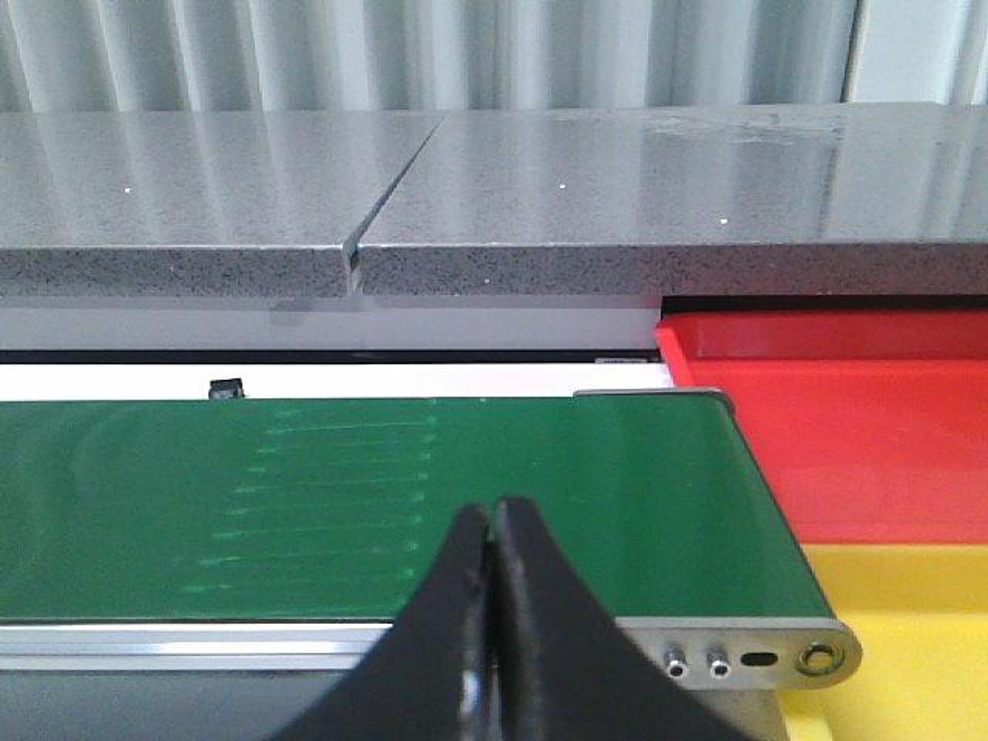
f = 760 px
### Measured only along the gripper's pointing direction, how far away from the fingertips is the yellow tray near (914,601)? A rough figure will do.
18 centimetres.

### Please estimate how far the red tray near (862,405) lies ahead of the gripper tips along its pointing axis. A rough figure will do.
36 centimetres.

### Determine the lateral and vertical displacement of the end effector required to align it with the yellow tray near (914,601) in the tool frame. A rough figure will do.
Right by 18 centimetres, down by 15 centimetres.

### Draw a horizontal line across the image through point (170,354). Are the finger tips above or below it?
Below.

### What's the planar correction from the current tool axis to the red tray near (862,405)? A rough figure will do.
Right by 24 centimetres, down by 14 centimetres.

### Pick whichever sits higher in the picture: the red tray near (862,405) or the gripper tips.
The red tray near (862,405).

